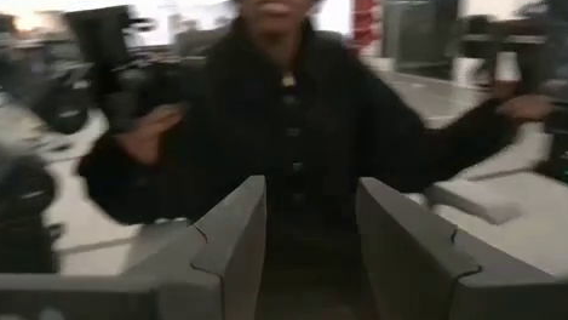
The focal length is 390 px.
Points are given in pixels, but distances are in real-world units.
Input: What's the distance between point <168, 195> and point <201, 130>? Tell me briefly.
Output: Best guess: 11.8 cm.
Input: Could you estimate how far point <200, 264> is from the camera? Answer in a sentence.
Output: It's about 6.1 cm away.
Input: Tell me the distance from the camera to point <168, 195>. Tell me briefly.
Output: Roughly 62.5 cm from the viewpoint.
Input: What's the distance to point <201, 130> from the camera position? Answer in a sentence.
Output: Point <201, 130> sits about 60.7 cm away.
